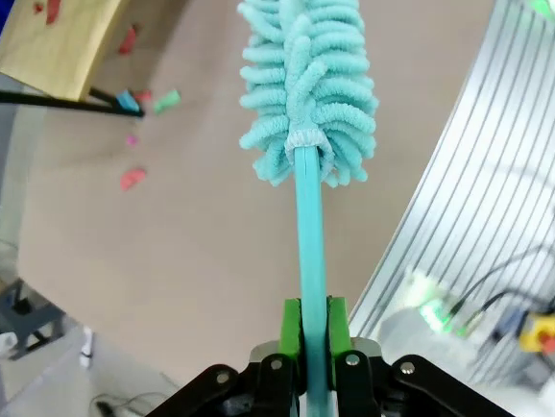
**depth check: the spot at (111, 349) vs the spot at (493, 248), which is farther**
the spot at (111, 349)

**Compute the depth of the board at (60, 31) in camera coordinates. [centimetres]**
Maybe 30.9 cm.

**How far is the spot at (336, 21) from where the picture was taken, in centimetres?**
Depth: 13.4 cm.

